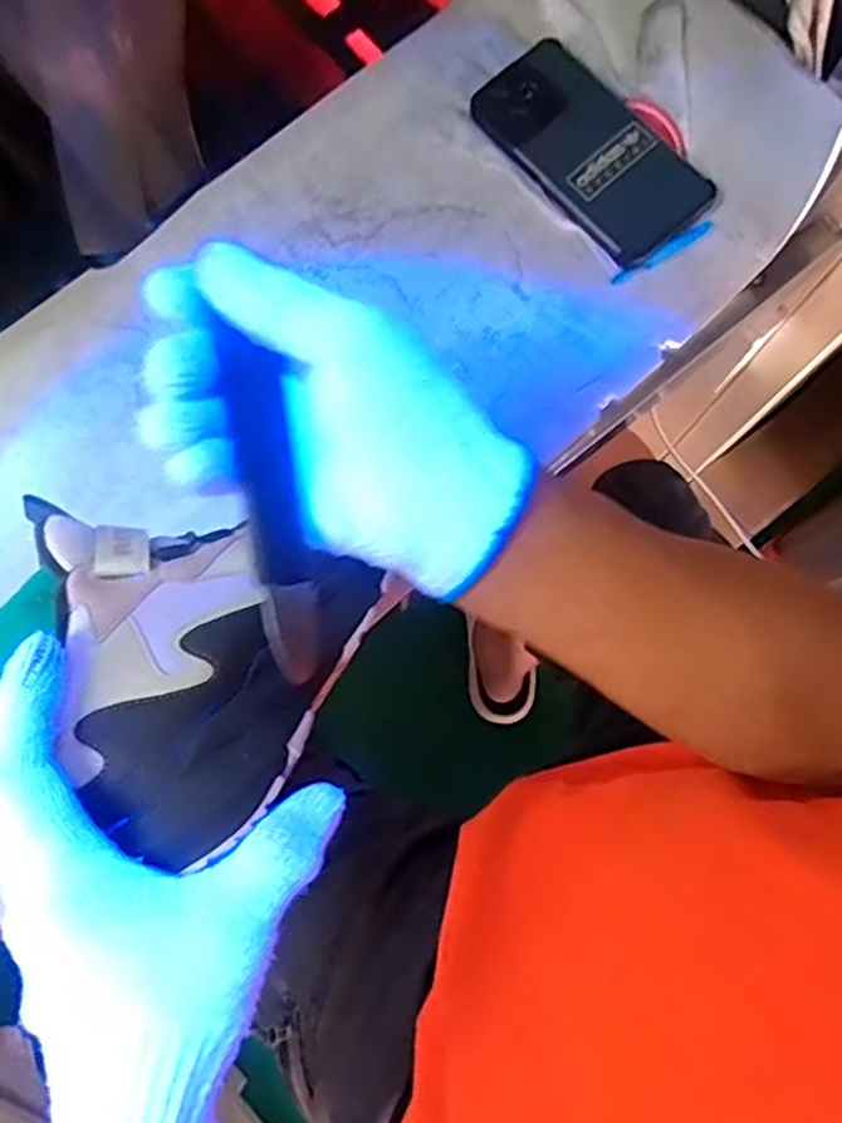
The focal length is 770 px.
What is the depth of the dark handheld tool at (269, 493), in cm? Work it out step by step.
Edge pixels: (240, 330), (311, 682)
True span parallel to the image plane ~ 14.2 cm
Span in pixels = sqrt((311 - 240)**2 + (682 - 330)**2) = 359 px
Distance = focal length * true span / span in pixels = 770 * 14.2 / 359 = 30.5 cm
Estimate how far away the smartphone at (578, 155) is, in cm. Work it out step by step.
Edge pixels: (507, 67), (678, 238)
True span parallel to the image plane ~ 16.0 cm
Span in pixels = sqrt((678 - 507)**2 + (238 - 67)**2) = 242 px
Distance = focal length * true span / span in pixels = 770 * 16.0 / 242 = 50.9 cm
